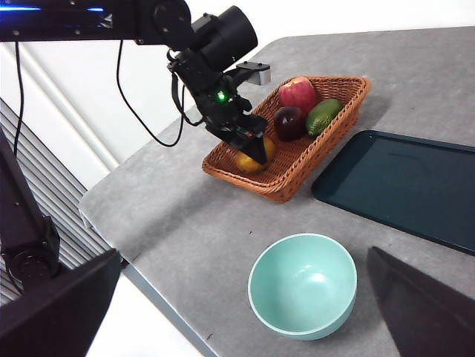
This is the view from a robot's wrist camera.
(1) Kindly provide the distance between the bowl at (303, 285) and the green fruit at (324, 114). Answer in cm. No need to be exact.
Solution: 29 centimetres
(2) In the real world, how wide is the bowl? Answer in cm. No need to be exact.
Solution: 12 centimetres
(3) Give me the depth of the red apple. Answer in cm. No need to be exact.
Solution: 62 centimetres
(4) Camera distance of the dark plate? Answer in cm. No need to be exact.
Solution: 46 centimetres
